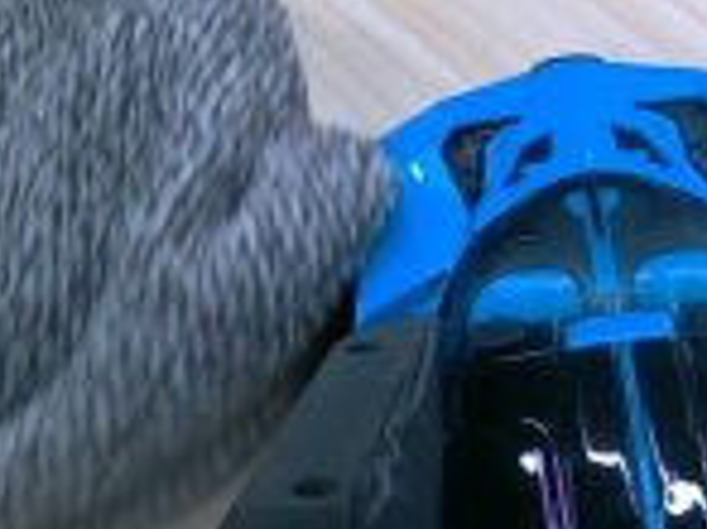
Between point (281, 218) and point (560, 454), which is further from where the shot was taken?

point (281, 218)

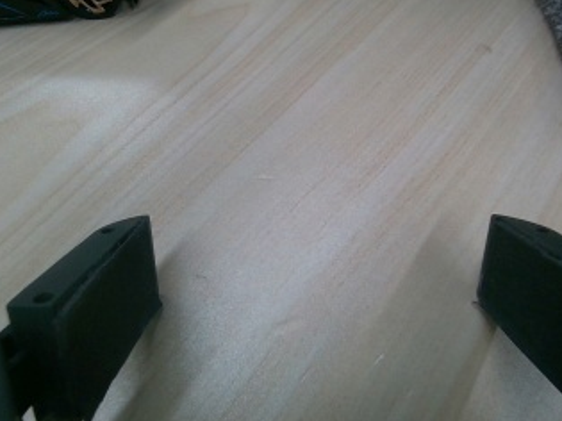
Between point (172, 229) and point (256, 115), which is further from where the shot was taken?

point (256, 115)

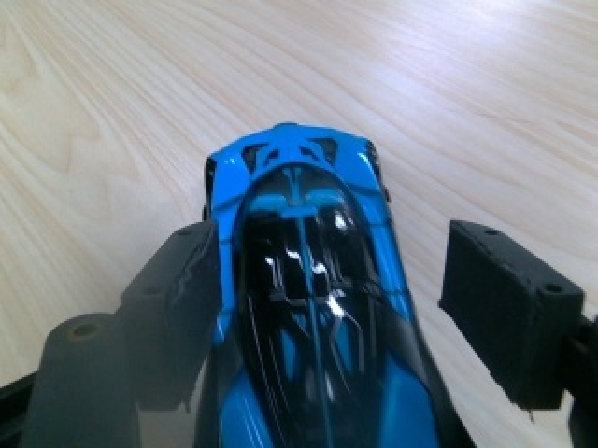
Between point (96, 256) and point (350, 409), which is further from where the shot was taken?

point (96, 256)

